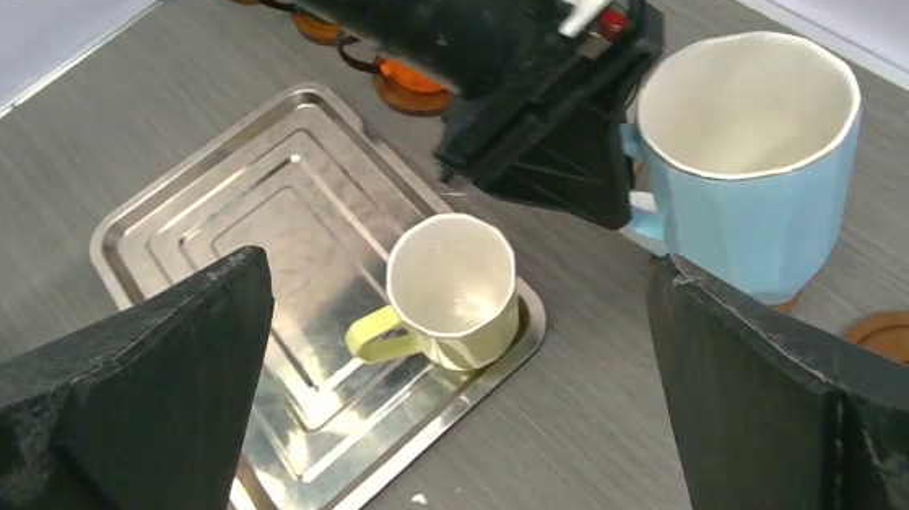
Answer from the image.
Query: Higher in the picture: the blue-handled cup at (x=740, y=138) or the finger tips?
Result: the blue-handled cup at (x=740, y=138)
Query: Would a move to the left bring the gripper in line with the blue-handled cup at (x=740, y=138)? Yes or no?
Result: no
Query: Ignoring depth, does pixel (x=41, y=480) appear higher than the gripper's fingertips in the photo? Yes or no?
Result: no
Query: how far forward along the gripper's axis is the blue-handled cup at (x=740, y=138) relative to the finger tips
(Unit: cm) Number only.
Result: 13.7
